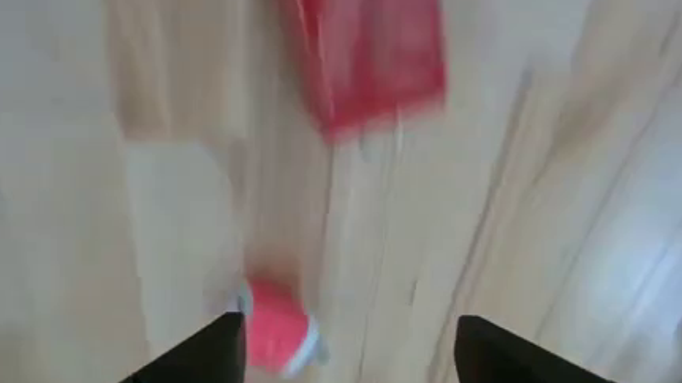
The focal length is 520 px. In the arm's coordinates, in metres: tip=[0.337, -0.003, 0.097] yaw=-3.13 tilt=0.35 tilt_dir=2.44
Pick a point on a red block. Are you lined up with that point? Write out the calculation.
Red block: pixel (361, 5)
Spot straight below the gripper: (258, 147)
Error right in the picture ≈ 0.027 m
Error up in the picture ≈ 0.053 m
Picture right, in the arm's axes = (cos(yaw), sin(yaw)) = (cos(-3.13), sin(-3.13)) = (-1.000, -0.012)
Picture up, in the arm's axes = (-sin(yaw), cos(yaw)) = (0.012, -1.000)
Move = error right · picture right + error up · picture up = 0.027 · (-1.000, -0.012) + 0.053 · (0.012, -1.000) = (-0.026, -0.053) m
Goal = tip + move = (0.337, -0.003) + (-0.026, -0.053) = (0.311, -0.056) m
Length of the move = √((-0.026)² + (-0.053)²) = 0.059 m
Lined up (within 0.02 m)? 0.059 ≥ 0.02, so no
